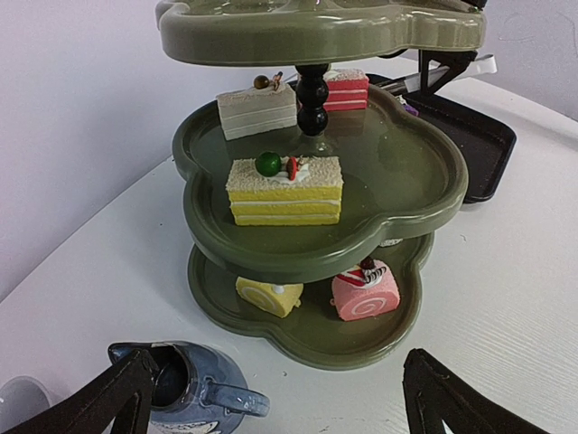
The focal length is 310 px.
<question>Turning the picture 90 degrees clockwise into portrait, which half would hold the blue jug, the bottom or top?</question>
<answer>top</answer>
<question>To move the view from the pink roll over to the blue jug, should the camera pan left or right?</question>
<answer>left</answer>
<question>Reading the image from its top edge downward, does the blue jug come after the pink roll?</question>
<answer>yes</answer>
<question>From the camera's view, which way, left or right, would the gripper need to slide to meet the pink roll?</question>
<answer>right</answer>
